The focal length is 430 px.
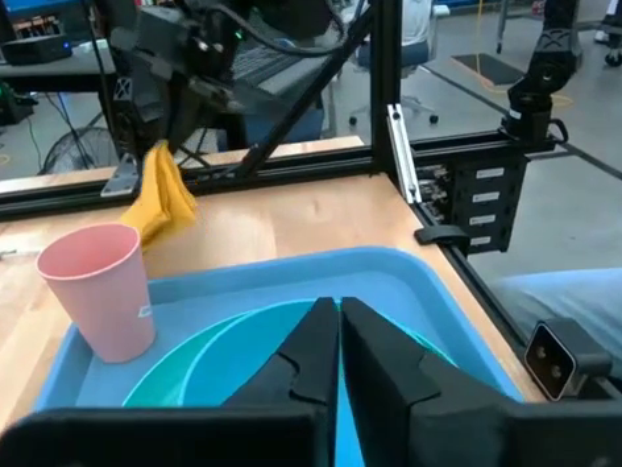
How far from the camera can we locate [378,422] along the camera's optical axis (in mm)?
72

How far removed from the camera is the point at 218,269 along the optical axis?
1.503 ft

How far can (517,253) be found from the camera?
1.88 metres

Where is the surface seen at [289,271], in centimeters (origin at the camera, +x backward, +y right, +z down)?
(-46.0, -2.4, 4.1)

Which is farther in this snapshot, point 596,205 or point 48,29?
point 596,205

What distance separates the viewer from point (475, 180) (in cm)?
71.0

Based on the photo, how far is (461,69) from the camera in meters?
4.43

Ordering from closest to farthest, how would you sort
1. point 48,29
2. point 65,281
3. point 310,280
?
point 65,281 → point 310,280 → point 48,29

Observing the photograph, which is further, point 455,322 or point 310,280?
point 310,280

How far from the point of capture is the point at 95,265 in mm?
382

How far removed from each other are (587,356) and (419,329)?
133mm

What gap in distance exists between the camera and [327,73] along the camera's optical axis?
1.972ft

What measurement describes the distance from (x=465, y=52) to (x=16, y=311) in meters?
5.35

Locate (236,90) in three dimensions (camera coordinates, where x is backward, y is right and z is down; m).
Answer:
(-0.405, -0.071, -0.137)

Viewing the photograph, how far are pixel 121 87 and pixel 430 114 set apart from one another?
3146mm

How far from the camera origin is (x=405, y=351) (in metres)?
0.07

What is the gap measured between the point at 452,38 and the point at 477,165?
5356mm

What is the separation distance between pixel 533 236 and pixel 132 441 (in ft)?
7.22

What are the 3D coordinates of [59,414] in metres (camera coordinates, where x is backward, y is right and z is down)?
(-0.035, -0.021, 0.015)

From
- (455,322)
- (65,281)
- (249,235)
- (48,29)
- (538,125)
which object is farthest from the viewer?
(48,29)

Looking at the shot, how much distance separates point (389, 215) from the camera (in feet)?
1.88

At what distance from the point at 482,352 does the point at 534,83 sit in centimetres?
50.0

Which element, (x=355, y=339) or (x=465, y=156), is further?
(x=465, y=156)
